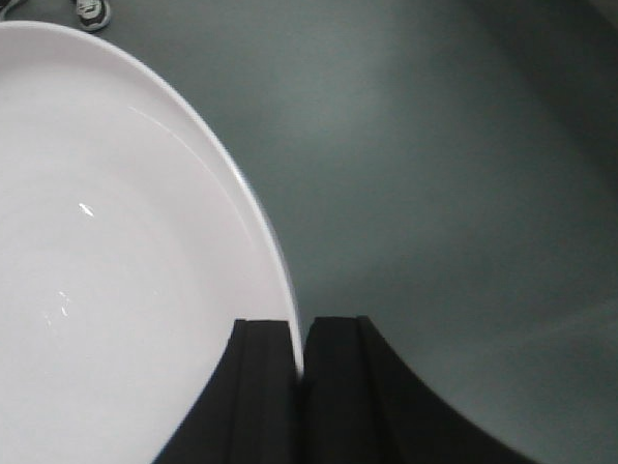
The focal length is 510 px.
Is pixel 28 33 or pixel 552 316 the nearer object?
pixel 28 33

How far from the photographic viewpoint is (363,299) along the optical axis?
119.9 centimetres

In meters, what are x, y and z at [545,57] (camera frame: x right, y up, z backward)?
(0.708, 0.525, -1.551)

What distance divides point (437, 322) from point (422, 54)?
85.5cm

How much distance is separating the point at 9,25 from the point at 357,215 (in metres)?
1.18

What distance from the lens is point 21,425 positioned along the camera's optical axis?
0.18 metres

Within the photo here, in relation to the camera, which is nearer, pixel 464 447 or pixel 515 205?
pixel 464 447

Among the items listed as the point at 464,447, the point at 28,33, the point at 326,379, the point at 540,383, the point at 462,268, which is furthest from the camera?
the point at 462,268

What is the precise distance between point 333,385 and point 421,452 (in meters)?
0.03

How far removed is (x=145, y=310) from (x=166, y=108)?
0.07 meters

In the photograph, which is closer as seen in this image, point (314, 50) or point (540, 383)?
point (540, 383)

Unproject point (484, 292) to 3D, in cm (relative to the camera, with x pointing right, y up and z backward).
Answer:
(40.6, -14.0, -119.7)

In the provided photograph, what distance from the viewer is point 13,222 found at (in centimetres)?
17.8

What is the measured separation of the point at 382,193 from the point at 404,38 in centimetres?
58.3

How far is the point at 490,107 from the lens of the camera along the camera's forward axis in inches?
57.67

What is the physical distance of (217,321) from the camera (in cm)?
16.0

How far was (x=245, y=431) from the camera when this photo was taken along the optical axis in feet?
0.26

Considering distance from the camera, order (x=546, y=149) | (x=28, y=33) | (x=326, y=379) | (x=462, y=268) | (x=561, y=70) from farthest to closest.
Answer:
1. (x=561, y=70)
2. (x=546, y=149)
3. (x=462, y=268)
4. (x=28, y=33)
5. (x=326, y=379)

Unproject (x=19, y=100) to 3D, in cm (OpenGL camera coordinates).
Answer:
(-9.5, 4.3, -16.8)

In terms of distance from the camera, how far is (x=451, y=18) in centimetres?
164.8

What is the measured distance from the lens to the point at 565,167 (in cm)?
135.6

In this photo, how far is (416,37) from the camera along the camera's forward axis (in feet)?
5.28

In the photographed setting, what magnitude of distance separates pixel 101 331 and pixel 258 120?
1344 millimetres
